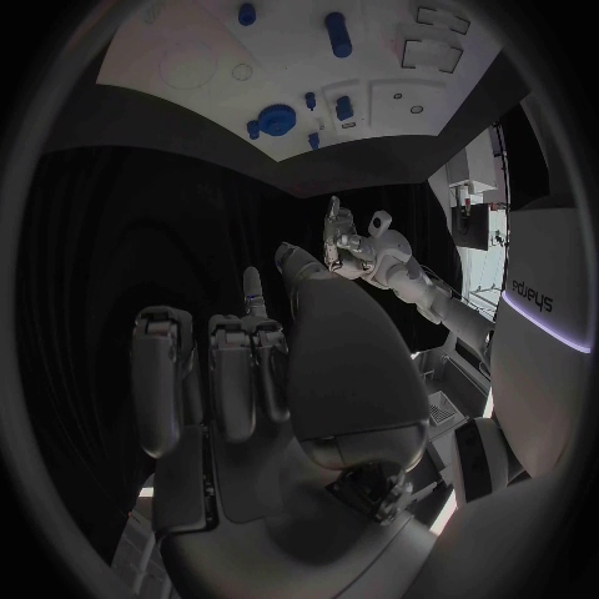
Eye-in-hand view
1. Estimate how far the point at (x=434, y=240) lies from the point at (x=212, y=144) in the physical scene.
about 160.0 centimetres
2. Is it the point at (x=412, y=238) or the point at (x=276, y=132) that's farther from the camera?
the point at (x=412, y=238)
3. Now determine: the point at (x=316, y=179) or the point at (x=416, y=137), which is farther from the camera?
the point at (x=316, y=179)
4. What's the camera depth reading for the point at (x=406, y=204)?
about 110.5 centimetres
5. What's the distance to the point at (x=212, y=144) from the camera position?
about 24.2 centimetres
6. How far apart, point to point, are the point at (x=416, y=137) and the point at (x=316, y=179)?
about 36.8 centimetres
